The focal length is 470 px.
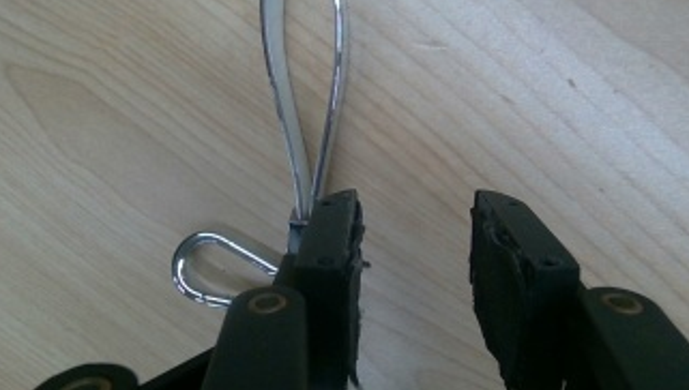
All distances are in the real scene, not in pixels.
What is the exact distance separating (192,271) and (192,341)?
0.079 feet

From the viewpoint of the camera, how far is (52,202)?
0.155 m

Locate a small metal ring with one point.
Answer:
[204, 266]

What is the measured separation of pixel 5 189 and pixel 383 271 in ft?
0.406

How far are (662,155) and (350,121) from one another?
3.44 inches

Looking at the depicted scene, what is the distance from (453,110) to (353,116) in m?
0.029

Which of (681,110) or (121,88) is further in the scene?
(121,88)

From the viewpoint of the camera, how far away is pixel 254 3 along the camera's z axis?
13.5cm

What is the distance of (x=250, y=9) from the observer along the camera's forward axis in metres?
0.135

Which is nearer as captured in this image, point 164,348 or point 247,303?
point 247,303

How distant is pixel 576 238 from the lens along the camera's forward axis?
0.130m

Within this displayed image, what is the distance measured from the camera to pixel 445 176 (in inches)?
5.24

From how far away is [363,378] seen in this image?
0.147 meters

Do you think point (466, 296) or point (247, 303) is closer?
point (247, 303)

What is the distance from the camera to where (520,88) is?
126mm

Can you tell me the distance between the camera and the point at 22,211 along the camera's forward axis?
157 mm

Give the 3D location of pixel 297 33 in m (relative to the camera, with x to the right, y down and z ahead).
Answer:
(-0.013, -0.046, 0.134)

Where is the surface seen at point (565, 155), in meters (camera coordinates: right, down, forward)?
(0.062, -0.011, 0.127)
